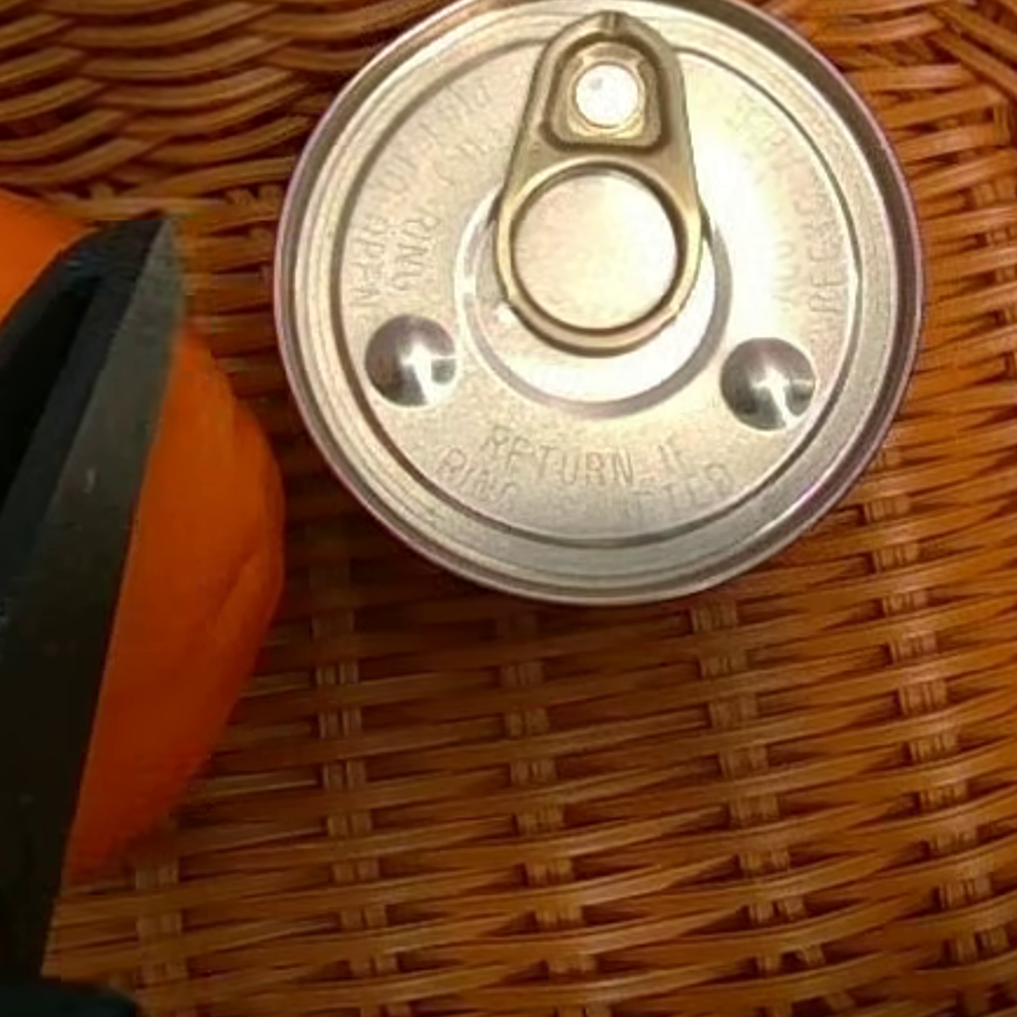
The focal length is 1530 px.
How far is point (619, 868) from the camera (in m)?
0.191
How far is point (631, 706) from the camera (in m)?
0.197
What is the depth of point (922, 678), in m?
0.195
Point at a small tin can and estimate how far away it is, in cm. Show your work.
Pixel: (598, 282)
Edge pixels: (373, 511), (823, 60)
Apparent size = sqrt((823 - 373)**2 + (511 - 60)**2) = 637 px
Physical size ~ 7.6 cm
Distance from the camera = focal length * physical size / apparent size = 1530 * 7.6 / 637 = 18.3 cm
